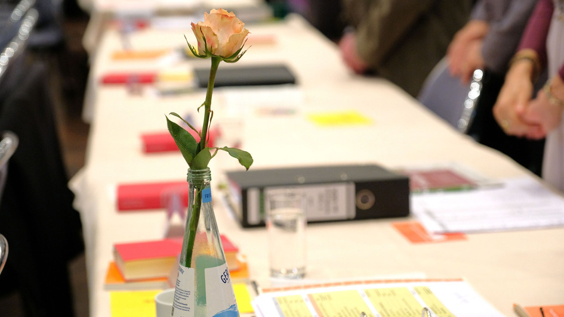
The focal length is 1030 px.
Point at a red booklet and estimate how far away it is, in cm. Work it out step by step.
Position in the image: (159, 257)
Endpoints: (114, 260), (237, 251)
Size in the image = sqrt((237 - 114)**2 + (260 - 251)**2) = 123 px
True size ~ 18.4 cm
Distance from the camera = focal length * true size / size in the image = 1030 * 18.4 / 123 = 154.1 cm
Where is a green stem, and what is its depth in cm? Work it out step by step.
Position in the image: (208, 99)
Endpoints: (200, 150), (215, 56)
Size in the image = sqrt((215 - 200)**2 + (150 - 56)**2) = 95 px
True size ~ 11.0 cm
Distance from the camera = focal length * true size / size in the image = 1030 * 11.0 / 95 = 119.3 cm
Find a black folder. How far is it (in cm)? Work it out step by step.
Position in the image: (322, 193)
Endpoints: (229, 191), (408, 193)
Size in the image = sqrt((408 - 229)**2 + (193 - 191)**2) = 179 px
True size ~ 30.5 cm
Distance from the camera = focal length * true size / size in the image = 1030 * 30.5 / 179 = 175.5 cm
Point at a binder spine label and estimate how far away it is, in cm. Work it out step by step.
Position in the image: (315, 201)
Endpoints: (247, 204), (353, 199)
Size in the image = sqrt((353 - 247)**2 + (204 - 199)**2) = 106 px
True size ~ 18.0 cm
Distance from the camera = focal length * true size / size in the image = 1030 * 18.0 / 106 = 174.9 cm
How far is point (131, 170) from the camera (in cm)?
206.0
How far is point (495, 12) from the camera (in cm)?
251.9
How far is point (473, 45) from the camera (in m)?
2.633
